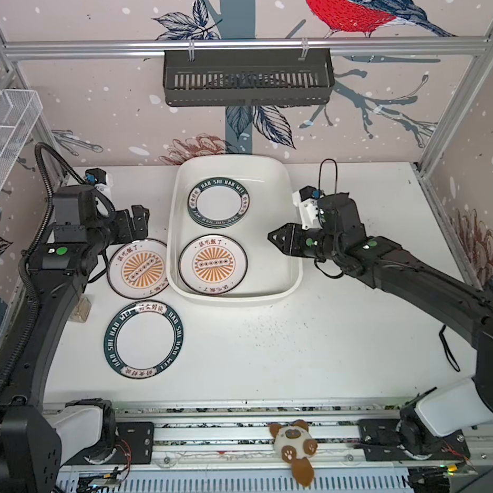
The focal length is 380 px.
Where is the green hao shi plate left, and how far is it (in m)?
(143, 339), 0.876 m
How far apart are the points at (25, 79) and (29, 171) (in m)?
0.26
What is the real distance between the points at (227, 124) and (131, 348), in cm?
67.8
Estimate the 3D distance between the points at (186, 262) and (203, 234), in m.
0.09
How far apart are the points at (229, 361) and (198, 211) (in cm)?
41.6
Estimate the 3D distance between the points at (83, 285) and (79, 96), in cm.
68.7
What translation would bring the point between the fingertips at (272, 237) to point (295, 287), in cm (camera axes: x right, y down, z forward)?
5.4, 11.5, 1.0
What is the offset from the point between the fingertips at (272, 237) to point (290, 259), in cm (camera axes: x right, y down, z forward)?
6.2, 7.0, 12.2
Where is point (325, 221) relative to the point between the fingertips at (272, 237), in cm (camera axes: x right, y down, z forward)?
7.5, -4.6, -16.9
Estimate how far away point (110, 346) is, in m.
0.86
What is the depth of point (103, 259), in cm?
70.7
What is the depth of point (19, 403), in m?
0.40
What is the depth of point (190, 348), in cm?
86.4
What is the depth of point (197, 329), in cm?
88.9
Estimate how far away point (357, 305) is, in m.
0.94
